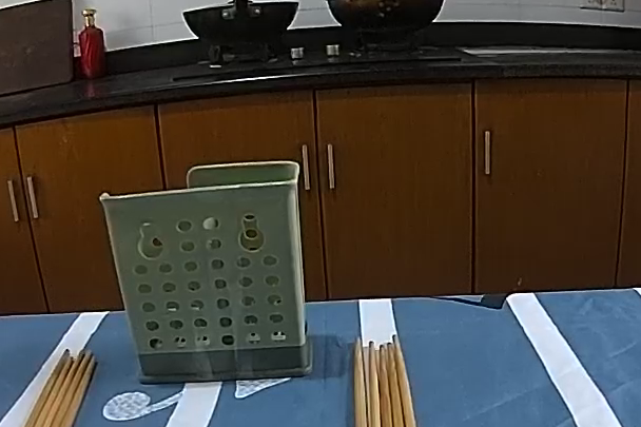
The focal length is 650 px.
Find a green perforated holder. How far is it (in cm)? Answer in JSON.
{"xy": [204, 255], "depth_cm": 42.1}
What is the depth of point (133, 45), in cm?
186.9
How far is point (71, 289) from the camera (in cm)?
156.6
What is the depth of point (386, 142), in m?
1.52
